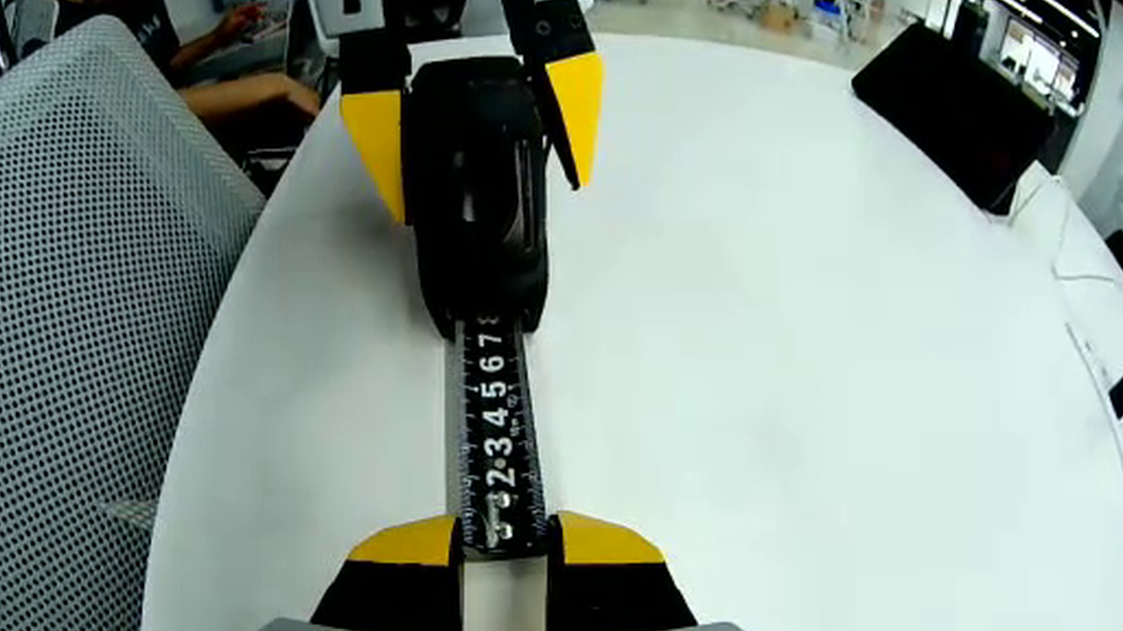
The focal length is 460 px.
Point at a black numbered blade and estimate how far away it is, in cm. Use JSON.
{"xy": [498, 463], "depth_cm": 12.7}
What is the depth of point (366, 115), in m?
0.15
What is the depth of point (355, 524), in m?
0.13
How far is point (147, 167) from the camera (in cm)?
18.8
